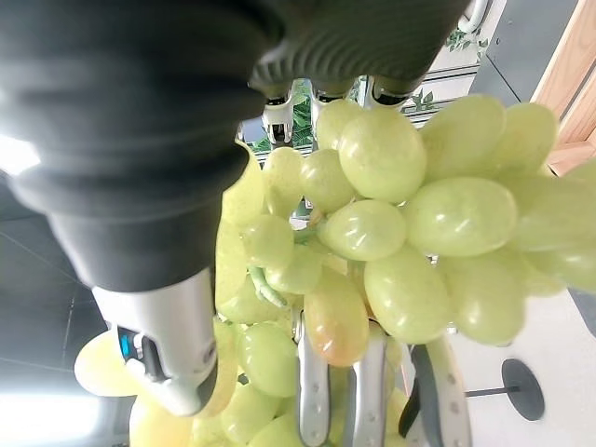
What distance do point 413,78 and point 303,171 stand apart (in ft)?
0.14

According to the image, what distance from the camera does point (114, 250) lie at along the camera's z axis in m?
0.06

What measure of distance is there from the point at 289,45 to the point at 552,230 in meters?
0.08

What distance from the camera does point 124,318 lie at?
0.220 ft

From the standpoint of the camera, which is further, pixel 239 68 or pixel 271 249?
pixel 271 249

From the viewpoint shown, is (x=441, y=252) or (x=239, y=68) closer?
(x=239, y=68)

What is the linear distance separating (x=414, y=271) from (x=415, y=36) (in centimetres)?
6.1

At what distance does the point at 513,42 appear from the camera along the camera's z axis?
0.61 meters

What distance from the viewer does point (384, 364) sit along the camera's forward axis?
0.346 feet

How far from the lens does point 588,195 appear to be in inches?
2.98

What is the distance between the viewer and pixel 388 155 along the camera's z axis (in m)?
0.08

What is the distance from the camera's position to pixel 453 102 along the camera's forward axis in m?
0.09

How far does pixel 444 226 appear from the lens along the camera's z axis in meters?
0.08

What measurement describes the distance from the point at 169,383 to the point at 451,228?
0.09 meters

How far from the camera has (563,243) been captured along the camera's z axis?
77 millimetres

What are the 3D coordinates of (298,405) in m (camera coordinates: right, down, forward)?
(0.005, 0.064, 0.112)

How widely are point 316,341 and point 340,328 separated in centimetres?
1.0

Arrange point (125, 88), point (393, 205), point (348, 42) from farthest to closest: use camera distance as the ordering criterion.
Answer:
point (393, 205)
point (348, 42)
point (125, 88)

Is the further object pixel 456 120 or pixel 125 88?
pixel 456 120

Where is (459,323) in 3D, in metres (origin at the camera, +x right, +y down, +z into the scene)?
(0.053, 0.026, 0.089)

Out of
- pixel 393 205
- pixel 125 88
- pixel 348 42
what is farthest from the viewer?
pixel 393 205

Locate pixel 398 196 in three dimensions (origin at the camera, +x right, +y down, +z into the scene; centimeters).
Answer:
(3.4, -1.2, 8.8)
